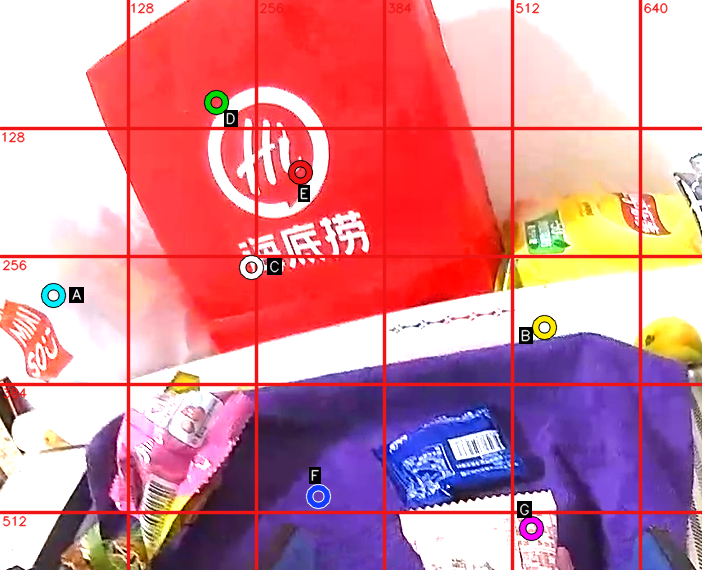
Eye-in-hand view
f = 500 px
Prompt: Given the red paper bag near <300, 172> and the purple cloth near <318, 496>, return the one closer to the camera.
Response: The purple cloth.

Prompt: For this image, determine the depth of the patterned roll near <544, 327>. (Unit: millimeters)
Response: 239 mm.

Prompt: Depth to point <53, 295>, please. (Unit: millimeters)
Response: 357 mm.

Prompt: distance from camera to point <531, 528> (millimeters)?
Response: 135 mm.

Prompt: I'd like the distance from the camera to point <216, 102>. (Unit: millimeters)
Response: 291 mm.

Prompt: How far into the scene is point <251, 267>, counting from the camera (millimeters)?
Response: 346 mm.

